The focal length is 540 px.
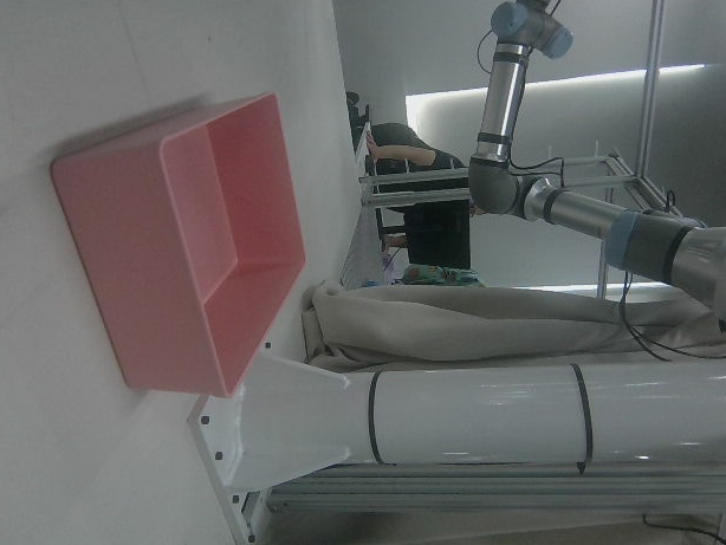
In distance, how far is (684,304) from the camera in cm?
107.3

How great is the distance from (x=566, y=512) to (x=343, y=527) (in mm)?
356

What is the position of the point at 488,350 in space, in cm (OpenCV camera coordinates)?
(24.6, 15.2, 106.1)

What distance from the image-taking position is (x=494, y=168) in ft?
4.27

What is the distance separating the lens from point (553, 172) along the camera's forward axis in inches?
55.04

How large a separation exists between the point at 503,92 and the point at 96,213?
1061 millimetres

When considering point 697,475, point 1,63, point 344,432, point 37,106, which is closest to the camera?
point 1,63

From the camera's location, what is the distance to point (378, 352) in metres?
1.11

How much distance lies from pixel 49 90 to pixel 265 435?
0.47 metres

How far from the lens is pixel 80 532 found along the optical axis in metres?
0.45

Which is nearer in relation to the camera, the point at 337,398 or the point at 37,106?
the point at 37,106

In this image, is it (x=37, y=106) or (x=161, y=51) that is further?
(x=161, y=51)

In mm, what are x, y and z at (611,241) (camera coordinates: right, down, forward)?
(480, -59, 1047)

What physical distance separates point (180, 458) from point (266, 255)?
29.5 centimetres

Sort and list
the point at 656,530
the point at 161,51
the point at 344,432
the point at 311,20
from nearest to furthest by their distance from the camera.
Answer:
the point at 161,51, the point at 344,432, the point at 656,530, the point at 311,20

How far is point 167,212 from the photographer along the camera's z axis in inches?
16.84

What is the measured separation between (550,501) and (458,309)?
436 mm

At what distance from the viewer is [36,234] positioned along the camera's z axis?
41.8 centimetres

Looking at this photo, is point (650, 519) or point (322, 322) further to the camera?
point (322, 322)

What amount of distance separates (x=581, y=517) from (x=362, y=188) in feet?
4.68

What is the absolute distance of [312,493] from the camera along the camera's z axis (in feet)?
2.81

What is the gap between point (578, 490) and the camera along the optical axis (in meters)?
0.78

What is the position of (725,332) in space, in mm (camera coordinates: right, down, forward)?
(670, 112, 1001)
